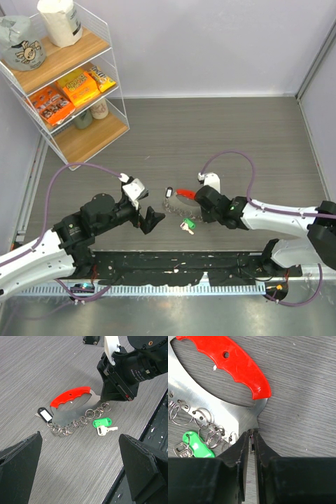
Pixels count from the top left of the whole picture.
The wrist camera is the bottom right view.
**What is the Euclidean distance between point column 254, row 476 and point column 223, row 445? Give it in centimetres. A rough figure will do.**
5 cm

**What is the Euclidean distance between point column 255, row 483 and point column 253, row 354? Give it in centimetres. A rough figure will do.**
15 cm

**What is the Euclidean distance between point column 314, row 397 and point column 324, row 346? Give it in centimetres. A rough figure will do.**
5 cm

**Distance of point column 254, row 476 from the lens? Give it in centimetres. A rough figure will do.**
17 cm

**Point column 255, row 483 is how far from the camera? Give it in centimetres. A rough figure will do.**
17 cm

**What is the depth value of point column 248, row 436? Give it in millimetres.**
144 mm

